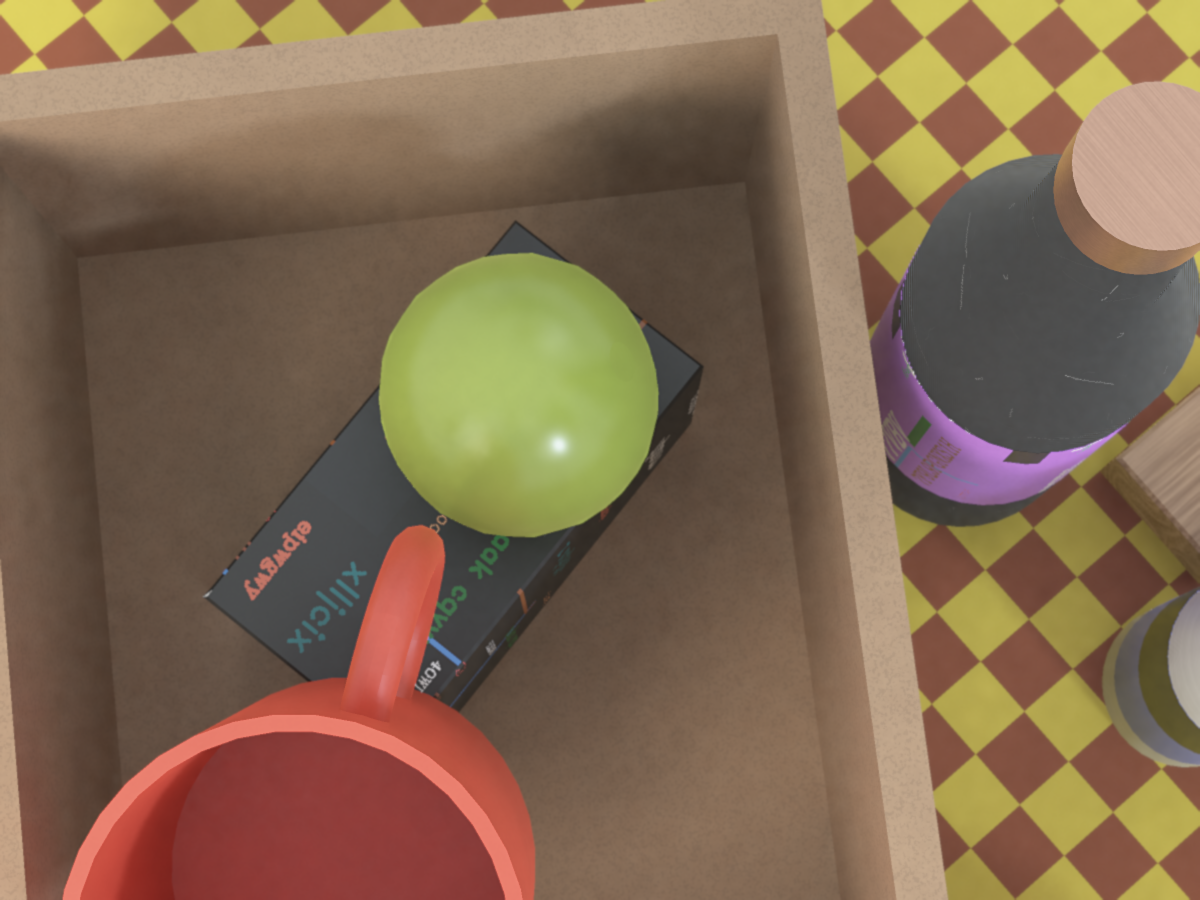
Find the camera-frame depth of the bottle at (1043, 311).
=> 47.0 centimetres
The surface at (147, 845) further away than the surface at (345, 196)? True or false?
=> False
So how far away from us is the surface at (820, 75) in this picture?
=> 53.7 centimetres
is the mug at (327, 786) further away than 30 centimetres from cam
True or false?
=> True
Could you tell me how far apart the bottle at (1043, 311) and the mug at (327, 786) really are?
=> 19.5 centimetres
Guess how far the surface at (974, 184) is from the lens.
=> 50.8 centimetres
